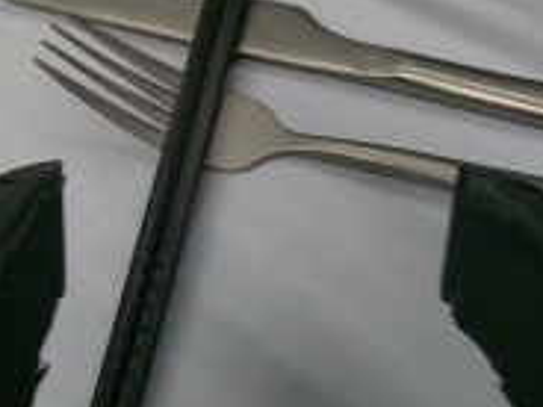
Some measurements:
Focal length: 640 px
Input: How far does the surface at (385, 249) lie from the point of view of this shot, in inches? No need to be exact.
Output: About 6 in.
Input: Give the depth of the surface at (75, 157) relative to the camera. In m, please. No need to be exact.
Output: About 0.16 m.
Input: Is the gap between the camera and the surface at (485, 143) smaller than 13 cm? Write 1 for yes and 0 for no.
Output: 0
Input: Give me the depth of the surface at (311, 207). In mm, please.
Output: About 155 mm.
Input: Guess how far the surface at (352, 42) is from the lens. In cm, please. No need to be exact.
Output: About 17 cm.
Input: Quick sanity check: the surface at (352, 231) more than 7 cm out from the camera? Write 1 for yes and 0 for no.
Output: 1
